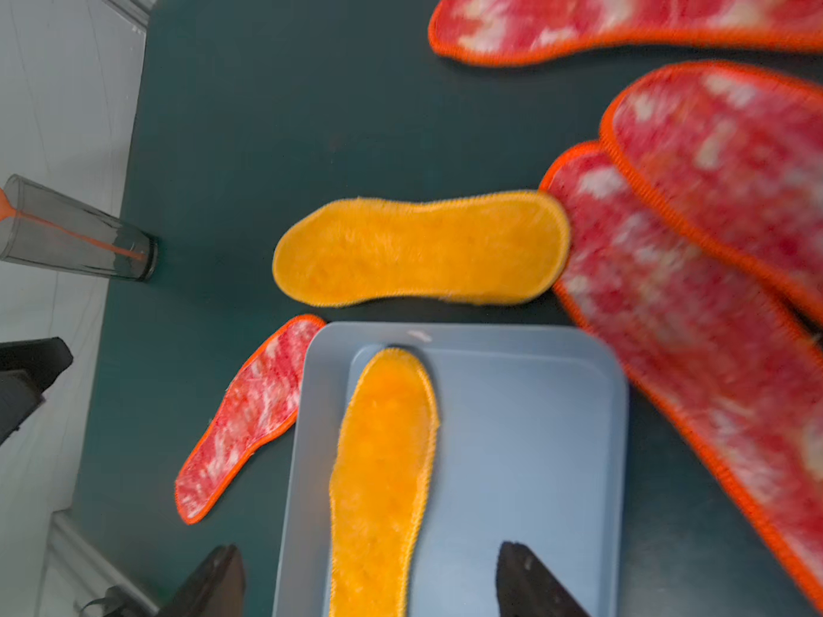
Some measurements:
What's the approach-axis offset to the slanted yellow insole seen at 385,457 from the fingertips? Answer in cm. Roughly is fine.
About 14 cm
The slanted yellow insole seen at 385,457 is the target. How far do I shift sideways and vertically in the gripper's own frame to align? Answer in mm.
15 mm to the right; 86 mm down
